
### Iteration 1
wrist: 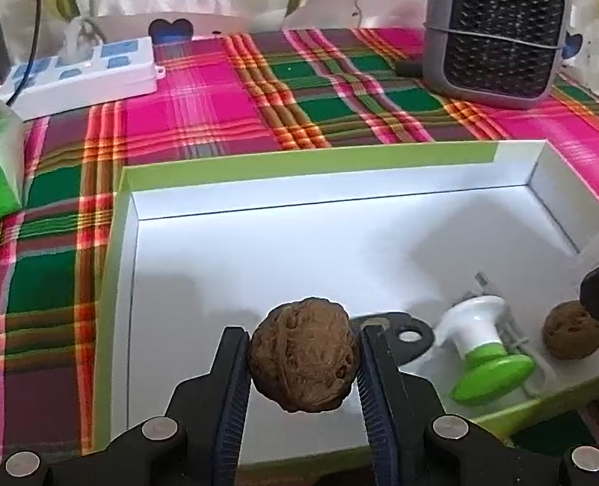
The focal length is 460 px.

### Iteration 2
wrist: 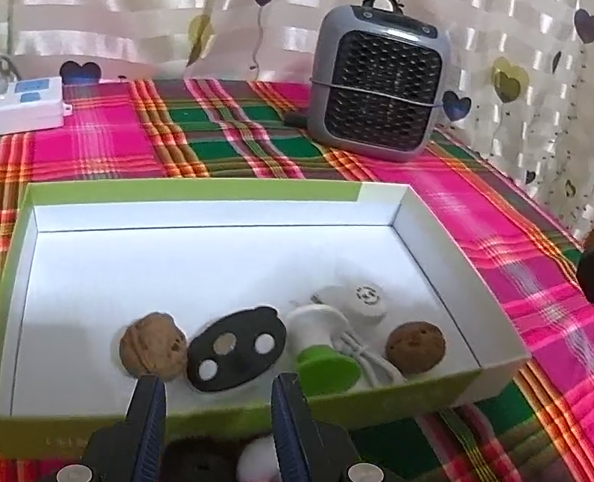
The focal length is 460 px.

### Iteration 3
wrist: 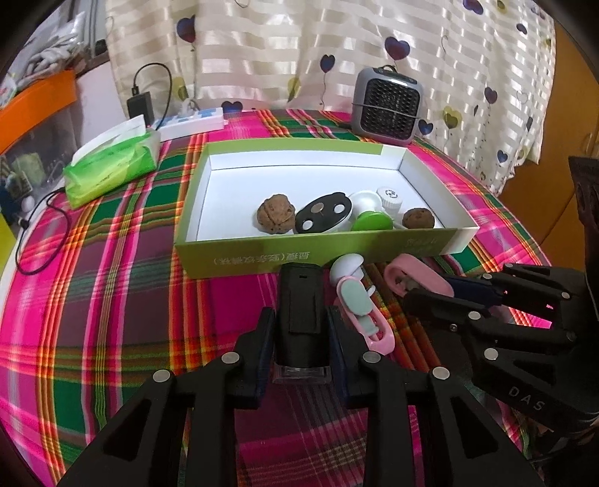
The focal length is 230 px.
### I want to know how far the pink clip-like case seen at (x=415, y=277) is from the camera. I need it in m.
0.128 m

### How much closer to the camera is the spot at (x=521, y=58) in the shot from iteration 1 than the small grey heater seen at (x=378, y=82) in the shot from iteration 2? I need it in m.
0.059 m

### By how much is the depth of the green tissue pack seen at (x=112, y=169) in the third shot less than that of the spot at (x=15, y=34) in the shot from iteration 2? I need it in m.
0.174 m

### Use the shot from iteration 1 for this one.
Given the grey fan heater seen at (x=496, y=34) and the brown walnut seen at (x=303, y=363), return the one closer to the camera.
the brown walnut

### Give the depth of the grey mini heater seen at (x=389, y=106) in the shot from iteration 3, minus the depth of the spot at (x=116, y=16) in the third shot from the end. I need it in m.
-0.084 m

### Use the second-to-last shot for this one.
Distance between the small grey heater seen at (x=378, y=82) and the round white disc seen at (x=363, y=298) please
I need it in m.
0.220 m

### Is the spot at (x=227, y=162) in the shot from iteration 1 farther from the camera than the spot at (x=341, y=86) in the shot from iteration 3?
no

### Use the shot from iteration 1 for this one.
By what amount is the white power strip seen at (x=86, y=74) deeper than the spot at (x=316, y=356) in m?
0.214 m

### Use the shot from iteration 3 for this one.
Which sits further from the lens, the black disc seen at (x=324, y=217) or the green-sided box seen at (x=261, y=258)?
the black disc

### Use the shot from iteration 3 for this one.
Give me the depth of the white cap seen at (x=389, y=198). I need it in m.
0.195 m

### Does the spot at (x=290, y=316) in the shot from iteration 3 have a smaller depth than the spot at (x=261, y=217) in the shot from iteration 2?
yes

